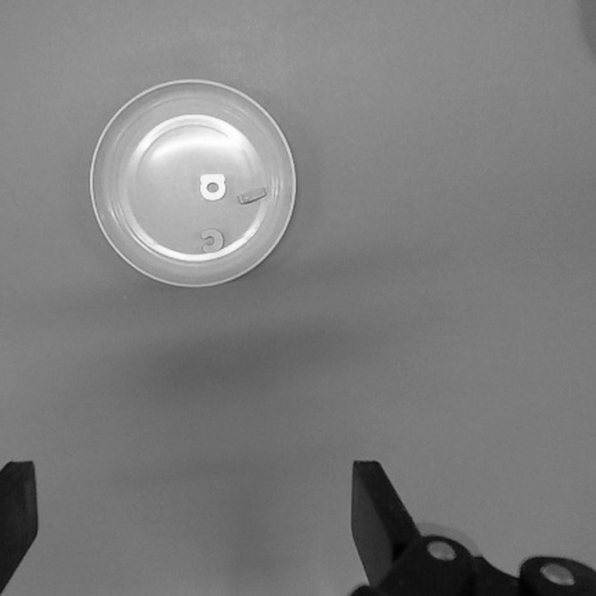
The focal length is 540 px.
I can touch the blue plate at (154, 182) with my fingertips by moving 7 centimetres to the left, 12 centimetres up and 38 centimetres forward.
